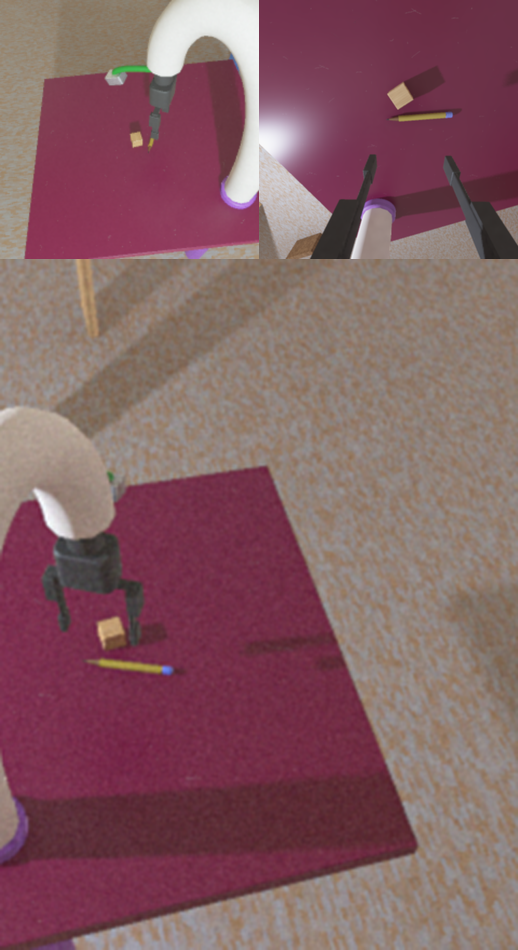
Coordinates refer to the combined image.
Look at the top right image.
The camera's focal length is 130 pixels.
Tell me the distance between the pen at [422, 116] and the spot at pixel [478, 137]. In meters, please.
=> About 0.130 m apart.
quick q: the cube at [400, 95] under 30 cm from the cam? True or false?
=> true
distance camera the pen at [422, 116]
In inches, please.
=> Approximately 9.6 in.
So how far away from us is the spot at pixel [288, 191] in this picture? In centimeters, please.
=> That's 162.0 cm.
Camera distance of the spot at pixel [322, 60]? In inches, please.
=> I'd say 9.3 in.
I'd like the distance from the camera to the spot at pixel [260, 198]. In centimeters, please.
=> Maybe 170.8 cm.
